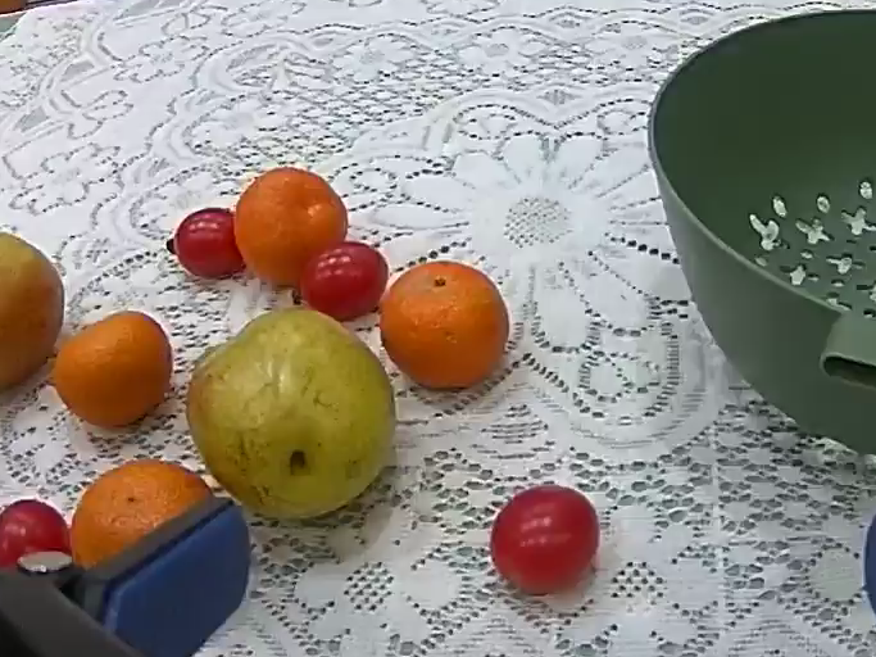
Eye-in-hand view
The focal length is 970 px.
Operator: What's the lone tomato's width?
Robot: Around 1.2 in, I'd say.
